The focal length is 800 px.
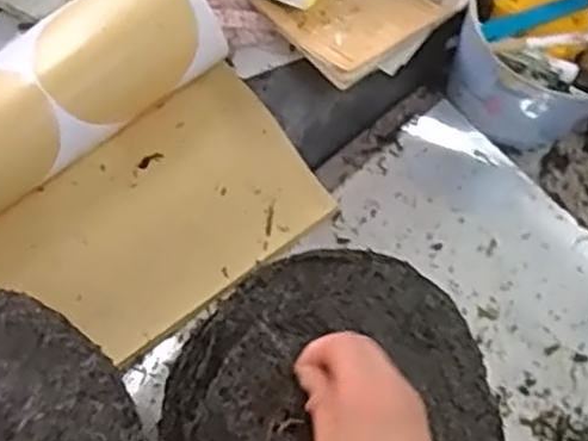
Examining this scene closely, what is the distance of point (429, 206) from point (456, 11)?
0.17 m

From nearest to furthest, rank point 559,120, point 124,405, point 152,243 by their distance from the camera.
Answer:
point 124,405 < point 152,243 < point 559,120

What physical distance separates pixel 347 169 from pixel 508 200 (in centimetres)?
14.0

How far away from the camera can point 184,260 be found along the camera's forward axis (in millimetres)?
658

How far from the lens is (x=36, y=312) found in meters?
0.48

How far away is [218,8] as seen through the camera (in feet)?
2.21

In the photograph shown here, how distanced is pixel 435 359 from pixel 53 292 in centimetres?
29.9

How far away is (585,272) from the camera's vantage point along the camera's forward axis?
28.00 inches

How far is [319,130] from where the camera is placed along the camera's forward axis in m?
0.71

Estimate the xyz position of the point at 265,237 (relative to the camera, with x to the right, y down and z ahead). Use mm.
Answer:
(-26, 14, 668)

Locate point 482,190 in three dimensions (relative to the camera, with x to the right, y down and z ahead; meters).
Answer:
(0.161, -0.027, 0.724)

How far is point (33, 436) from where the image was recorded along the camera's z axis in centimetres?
44.3

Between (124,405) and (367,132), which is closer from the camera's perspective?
(124,405)

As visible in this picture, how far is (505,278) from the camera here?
0.70 meters

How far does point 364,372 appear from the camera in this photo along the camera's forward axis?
493 mm

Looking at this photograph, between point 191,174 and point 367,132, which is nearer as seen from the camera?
point 191,174

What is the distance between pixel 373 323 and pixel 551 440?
7.98 inches

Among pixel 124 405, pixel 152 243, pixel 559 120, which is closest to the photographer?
pixel 124 405

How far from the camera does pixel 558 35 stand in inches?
26.75

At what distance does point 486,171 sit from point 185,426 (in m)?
0.35

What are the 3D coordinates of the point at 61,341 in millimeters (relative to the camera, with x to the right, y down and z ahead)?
(-143, 74, 480)

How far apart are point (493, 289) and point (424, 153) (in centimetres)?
13.1
